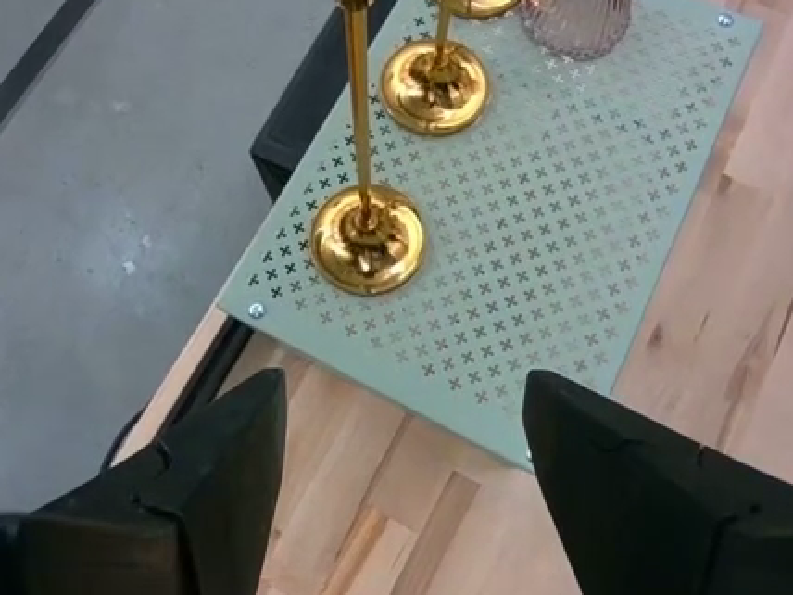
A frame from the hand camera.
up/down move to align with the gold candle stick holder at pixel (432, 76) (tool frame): 5 centimetres up
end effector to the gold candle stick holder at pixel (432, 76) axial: 29 centimetres
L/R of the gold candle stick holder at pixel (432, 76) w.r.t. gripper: right
